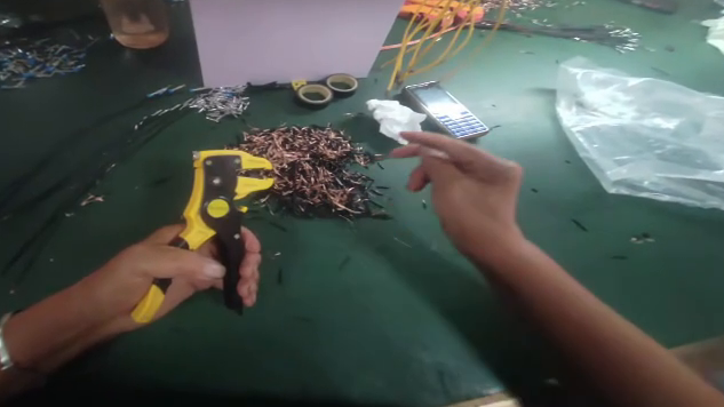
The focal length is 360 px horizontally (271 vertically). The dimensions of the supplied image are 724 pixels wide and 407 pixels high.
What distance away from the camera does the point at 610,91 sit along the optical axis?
0.578 m

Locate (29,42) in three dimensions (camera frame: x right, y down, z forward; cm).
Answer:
(-47.2, -29.7, 38.3)

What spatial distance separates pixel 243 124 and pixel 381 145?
0.174 meters

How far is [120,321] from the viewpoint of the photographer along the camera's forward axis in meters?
0.253

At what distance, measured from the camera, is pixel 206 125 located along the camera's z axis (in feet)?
1.309

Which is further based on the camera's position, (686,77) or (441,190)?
(686,77)

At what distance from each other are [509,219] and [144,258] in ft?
0.858

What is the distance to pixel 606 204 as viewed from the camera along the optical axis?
500 millimetres

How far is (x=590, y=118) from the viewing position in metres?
0.560

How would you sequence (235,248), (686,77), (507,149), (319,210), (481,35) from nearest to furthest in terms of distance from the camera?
(235,248) < (319,210) < (507,149) < (481,35) < (686,77)

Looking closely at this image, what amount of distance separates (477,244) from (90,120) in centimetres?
43.5

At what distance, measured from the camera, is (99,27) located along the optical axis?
0.426m

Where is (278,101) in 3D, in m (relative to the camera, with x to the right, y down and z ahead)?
(-0.107, -0.174, 0.440)

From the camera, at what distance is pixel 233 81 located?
421 millimetres

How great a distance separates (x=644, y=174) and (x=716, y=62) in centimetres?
43.6

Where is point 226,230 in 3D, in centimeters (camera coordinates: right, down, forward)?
(-10.8, 2.8, 28.5)

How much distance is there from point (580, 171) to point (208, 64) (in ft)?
1.619

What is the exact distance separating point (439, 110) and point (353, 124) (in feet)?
0.389

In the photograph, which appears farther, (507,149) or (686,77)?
(686,77)

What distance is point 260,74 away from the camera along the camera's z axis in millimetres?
418

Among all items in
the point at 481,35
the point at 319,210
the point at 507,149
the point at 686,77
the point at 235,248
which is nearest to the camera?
the point at 235,248

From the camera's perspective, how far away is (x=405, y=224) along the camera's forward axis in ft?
1.356
